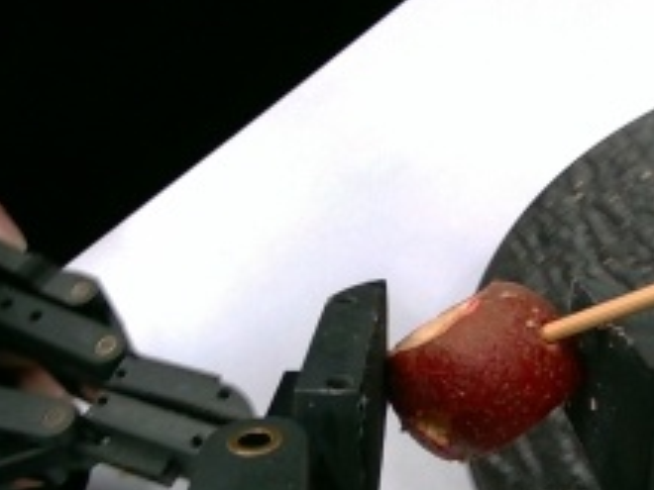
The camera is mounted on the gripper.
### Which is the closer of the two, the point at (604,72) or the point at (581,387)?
point at (581,387)

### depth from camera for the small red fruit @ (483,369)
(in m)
0.085

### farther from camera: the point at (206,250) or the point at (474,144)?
point at (206,250)

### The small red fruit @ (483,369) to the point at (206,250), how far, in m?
0.338

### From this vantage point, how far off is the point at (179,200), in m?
0.488

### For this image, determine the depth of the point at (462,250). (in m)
0.277

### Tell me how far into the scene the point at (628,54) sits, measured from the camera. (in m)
0.303

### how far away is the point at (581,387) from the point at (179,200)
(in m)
0.426

